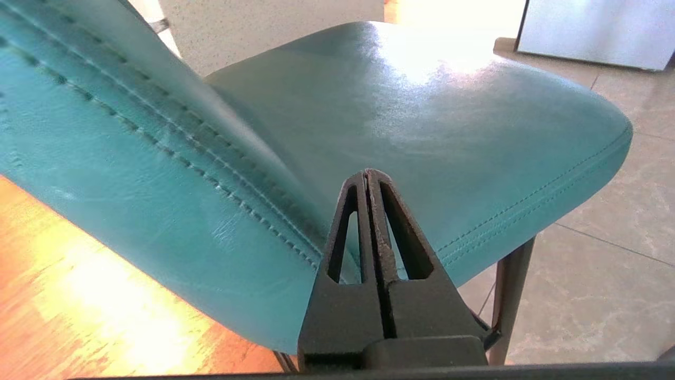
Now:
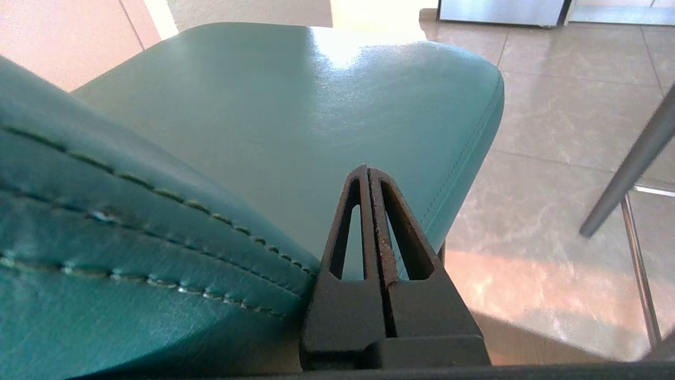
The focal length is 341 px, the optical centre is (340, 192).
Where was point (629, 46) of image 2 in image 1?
out of view
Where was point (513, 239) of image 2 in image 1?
[561, 349]
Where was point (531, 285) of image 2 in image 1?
out of view
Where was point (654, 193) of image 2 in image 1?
out of view
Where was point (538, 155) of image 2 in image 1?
[612, 238]
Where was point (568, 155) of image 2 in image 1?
[655, 243]
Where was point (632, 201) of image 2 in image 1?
out of view
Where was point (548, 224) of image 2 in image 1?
[613, 337]
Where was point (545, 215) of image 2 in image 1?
[610, 323]
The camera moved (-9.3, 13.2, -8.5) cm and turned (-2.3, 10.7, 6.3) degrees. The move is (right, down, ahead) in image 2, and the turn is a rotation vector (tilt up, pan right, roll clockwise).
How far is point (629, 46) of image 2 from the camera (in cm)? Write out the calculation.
In image 1: out of view, so can't triangulate
Estimated depth: about 153.8 cm
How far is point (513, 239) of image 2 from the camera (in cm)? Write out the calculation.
In image 1: (561, 349)
Lens distortion: small
Without the rotation = (561, 349) rotated by (2.3, -10.7, -6.3) degrees = (490, 300)
Parallax in y = 300 - 239 = 61 px
Pixels from centre = 300 - 192 = 108 px
Depth = (focal length * move down - pixels from centre * move ahead) / parallax = (341 * 13.2 - 108 * (-8.5)) / 61 = (4501.2 - (-918)) / 61 = 5419.2 / 61 = 88.8 cm
